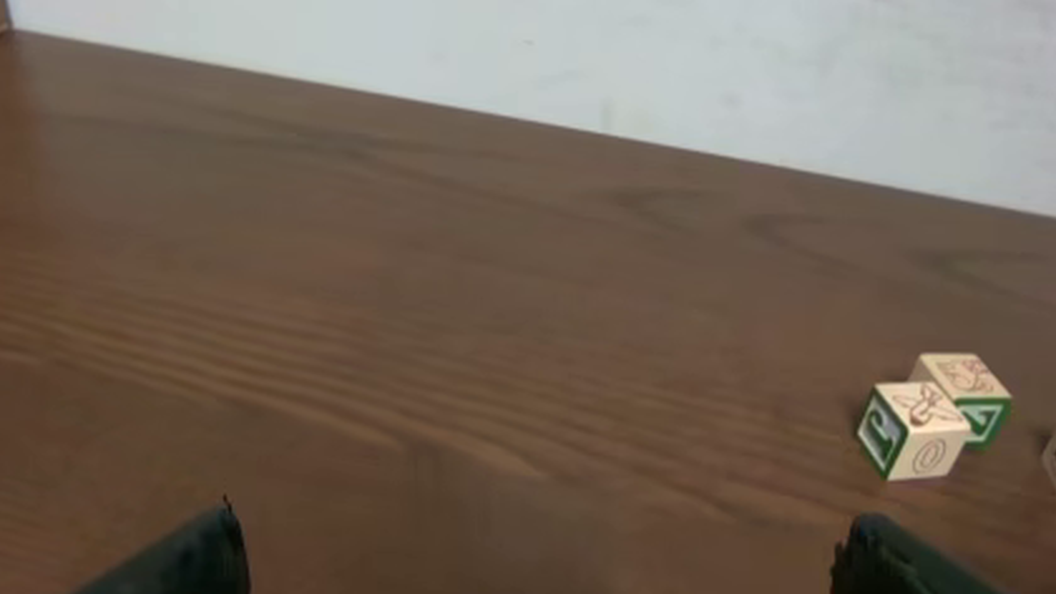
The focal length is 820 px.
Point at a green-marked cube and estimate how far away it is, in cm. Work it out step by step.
Position in the image: (976, 391)
Edge pixels: (932, 353), (998, 428)
Size in pixels = sqrt((998 - 932)^2 + (428 - 353)^2) = 100 px
Physical size ≈ 4.2 cm
Distance from the camera = focal length * physical size / size in pixels = 820 * 4.2 / 100 = 34.4 cm
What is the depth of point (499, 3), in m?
0.582
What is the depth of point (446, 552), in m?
0.290
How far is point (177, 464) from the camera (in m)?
0.309
